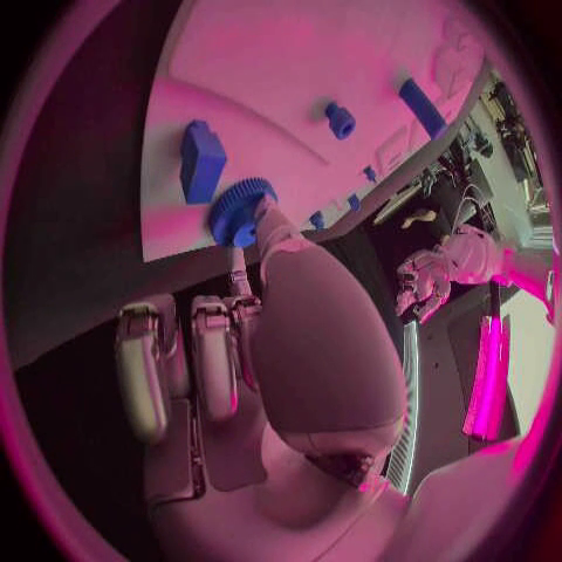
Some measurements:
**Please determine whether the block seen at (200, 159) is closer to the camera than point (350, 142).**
yes

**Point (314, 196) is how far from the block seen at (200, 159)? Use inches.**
6.6

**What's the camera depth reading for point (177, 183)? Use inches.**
2.8

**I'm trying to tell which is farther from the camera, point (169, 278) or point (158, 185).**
point (169, 278)

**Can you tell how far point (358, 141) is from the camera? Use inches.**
4.6

